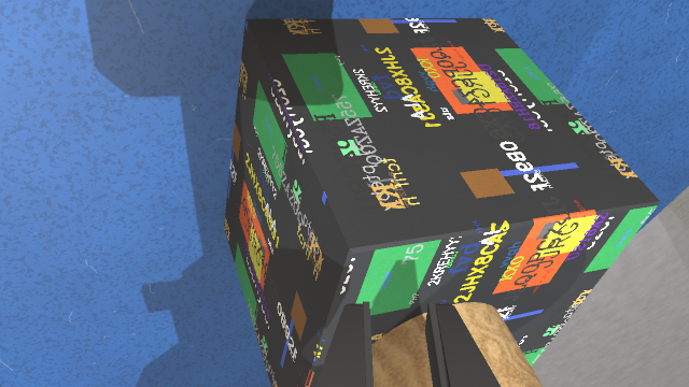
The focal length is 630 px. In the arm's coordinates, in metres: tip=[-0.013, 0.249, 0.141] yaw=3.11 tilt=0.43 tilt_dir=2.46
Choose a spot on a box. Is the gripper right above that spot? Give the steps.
Box: at (412, 184)
Where the gripper would land: (249, 4)
Offset right in the picture ≈ 0.020 m
Offset up in the picture ≈ -0.009 m
Picture right, in the arm's axes = (cos(yaw), sin(yaw)) = (cos(3.11), sin(3.11)) = (-1.000, 0.032)
Picture up, in the arm's axes = (-sin(yaw), cos(yaw)) = (-0.032, -1.000)
Move = offset right · picture right + offset up · picture up = 0.020 · (-1.000, 0.032) + (-0.009) · (-0.032, -1.000) = (-0.020, 0.010) m
Goal = tip + move = (-0.013, 0.249) + (-0.020, 0.010) = (-0.033, 0.259) m
Length of the move = √((-0.020)² + 0.010²) = 0.022 m
Lined up (within 0.02 m)? 0.022 ≥ 0.02, so no
